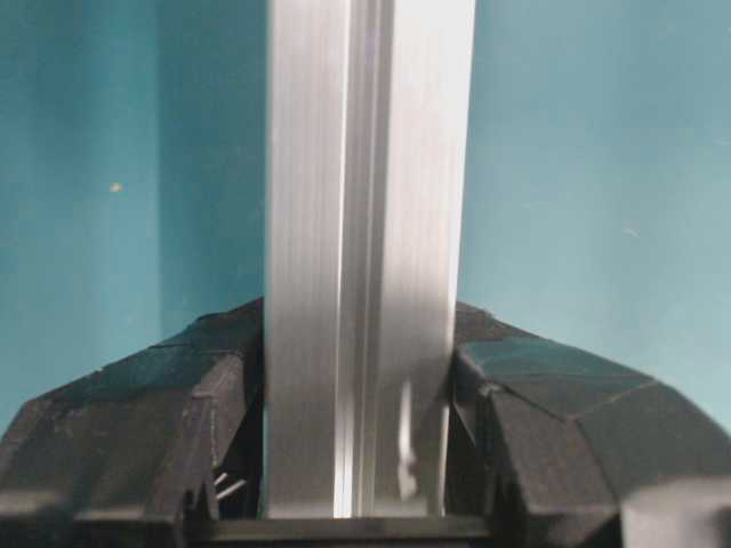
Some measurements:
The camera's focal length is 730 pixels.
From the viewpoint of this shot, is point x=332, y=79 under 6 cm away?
No
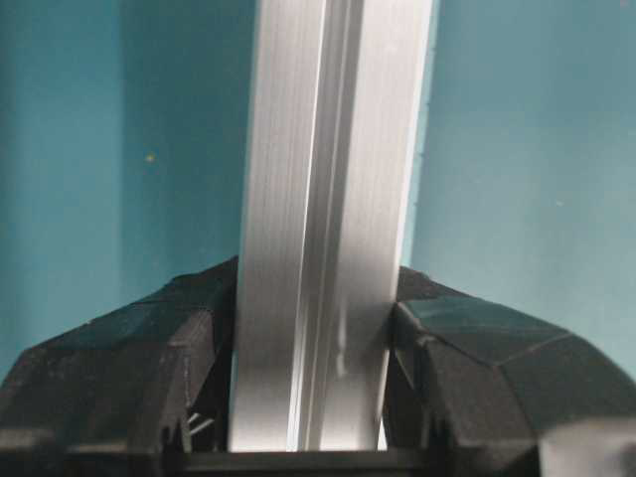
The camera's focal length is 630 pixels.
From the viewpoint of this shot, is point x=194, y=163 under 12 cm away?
No
